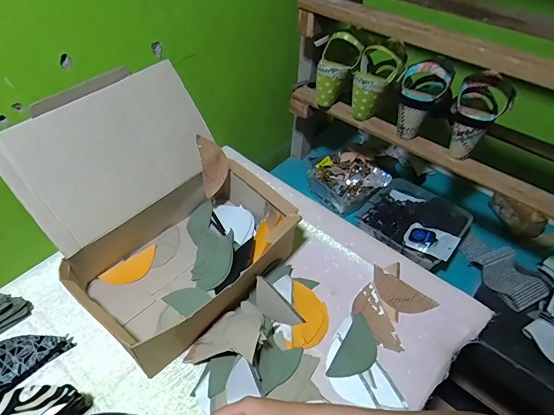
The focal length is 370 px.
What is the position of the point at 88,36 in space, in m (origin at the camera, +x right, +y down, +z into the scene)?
(-0.264, -0.238, 0.513)

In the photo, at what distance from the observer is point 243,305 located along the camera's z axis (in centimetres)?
57.8

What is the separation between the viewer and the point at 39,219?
502 millimetres

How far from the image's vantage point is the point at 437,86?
2.571ft

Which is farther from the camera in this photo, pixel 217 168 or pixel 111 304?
pixel 217 168

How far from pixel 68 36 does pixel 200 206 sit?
35.2 centimetres

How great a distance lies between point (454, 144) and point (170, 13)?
20.93 inches

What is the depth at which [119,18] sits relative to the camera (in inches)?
21.13

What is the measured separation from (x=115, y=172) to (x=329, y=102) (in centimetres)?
44.8

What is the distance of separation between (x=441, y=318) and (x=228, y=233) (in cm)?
38.0

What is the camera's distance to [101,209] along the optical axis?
560 millimetres

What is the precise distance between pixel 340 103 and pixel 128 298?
564mm

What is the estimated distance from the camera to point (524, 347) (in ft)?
2.298

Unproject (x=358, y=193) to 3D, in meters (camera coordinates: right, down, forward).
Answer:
(0.192, -0.031, 0.897)

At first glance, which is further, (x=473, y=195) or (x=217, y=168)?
(x=473, y=195)

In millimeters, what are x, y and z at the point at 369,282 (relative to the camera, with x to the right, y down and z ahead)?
(156, 127, 637)

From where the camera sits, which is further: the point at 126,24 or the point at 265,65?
the point at 265,65

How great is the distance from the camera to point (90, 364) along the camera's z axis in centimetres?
53.1

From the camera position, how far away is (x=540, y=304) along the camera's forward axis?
748 millimetres

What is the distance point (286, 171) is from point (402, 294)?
0.542 meters

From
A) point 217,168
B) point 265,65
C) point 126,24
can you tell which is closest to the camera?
point 126,24

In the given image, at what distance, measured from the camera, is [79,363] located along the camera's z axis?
0.531 m

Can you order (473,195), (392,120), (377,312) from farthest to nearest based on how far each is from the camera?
(473,195) → (392,120) → (377,312)
